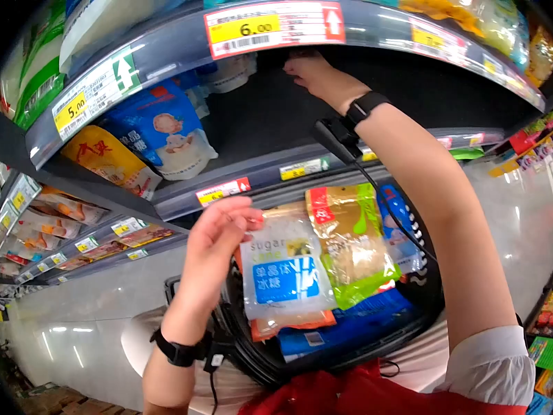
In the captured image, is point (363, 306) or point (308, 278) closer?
point (308, 278)

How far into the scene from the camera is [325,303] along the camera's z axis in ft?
1.150

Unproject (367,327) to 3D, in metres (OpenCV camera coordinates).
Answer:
(0.176, 0.232, 0.338)

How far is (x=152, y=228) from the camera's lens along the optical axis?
1.890 feet

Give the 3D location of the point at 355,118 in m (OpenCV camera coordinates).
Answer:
(0.090, -0.106, 0.220)

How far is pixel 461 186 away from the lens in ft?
0.471

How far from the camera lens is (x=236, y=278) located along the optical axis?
16.64 inches

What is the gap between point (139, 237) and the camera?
600 mm

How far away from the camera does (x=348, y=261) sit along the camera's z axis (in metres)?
0.369

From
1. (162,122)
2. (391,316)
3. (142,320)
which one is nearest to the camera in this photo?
(162,122)

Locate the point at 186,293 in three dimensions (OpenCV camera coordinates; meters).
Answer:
(-0.092, 0.085, 0.188)

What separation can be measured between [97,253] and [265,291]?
2.327 ft

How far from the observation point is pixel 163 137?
0.894ft

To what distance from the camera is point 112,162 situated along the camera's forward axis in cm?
24.4

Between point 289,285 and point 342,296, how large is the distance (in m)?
0.097

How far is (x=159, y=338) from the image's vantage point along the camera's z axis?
0.187 metres

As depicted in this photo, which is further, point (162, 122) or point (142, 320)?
point (142, 320)

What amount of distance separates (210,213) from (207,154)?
17.3cm

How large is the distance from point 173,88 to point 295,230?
30.6 centimetres

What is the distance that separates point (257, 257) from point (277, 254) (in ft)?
0.119

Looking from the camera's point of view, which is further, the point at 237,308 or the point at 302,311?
the point at 237,308

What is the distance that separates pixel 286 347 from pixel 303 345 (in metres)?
0.031

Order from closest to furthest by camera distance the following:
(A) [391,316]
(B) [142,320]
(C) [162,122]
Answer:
(C) [162,122], (B) [142,320], (A) [391,316]
